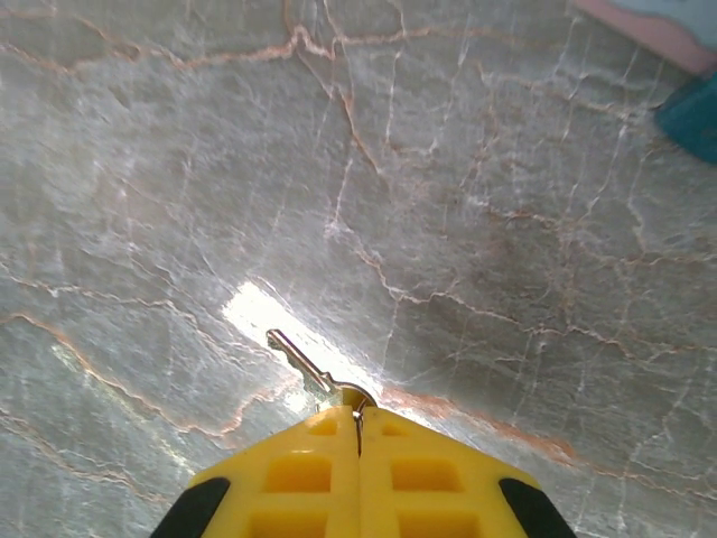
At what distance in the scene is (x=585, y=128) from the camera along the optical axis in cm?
10.4

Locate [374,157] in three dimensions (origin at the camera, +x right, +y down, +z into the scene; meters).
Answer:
(0.003, -0.029, 0.119)

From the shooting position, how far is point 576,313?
0.11 m

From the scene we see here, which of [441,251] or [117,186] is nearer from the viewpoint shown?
[441,251]

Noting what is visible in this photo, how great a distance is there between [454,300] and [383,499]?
0.214 ft

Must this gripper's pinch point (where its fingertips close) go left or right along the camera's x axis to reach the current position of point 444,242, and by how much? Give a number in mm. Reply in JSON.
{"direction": "right", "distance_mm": 21}

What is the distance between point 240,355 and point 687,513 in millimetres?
125

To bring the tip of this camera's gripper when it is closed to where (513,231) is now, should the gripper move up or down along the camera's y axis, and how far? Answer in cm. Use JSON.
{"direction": "up", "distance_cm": 4.4}

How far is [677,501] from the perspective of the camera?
107 millimetres

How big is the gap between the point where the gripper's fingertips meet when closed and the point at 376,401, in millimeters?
33

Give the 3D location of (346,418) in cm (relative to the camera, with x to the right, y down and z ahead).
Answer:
(-0.3, 3.0, 8.4)

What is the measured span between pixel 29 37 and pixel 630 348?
0.21 m

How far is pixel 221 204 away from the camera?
133 millimetres

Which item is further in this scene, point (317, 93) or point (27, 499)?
point (27, 499)

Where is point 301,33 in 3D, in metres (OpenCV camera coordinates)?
(-0.017, -0.065, 0.121)

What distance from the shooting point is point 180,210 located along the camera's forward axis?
137mm

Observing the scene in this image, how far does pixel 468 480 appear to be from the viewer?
0.209 ft

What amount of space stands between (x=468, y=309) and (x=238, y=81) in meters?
0.09

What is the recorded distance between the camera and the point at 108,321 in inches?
5.88

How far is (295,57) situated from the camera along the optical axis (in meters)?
0.12

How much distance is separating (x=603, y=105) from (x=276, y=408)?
12.1 cm

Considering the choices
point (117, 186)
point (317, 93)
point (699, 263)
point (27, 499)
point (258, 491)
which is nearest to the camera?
point (258, 491)

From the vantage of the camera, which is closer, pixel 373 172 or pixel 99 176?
pixel 373 172

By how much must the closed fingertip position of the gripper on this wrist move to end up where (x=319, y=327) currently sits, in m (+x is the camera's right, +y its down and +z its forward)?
(-0.013, -0.017, 0.035)

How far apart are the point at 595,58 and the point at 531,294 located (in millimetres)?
58

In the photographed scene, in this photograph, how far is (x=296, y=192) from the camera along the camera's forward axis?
0.13 metres

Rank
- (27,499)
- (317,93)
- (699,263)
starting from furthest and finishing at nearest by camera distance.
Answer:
1. (27,499)
2. (317,93)
3. (699,263)
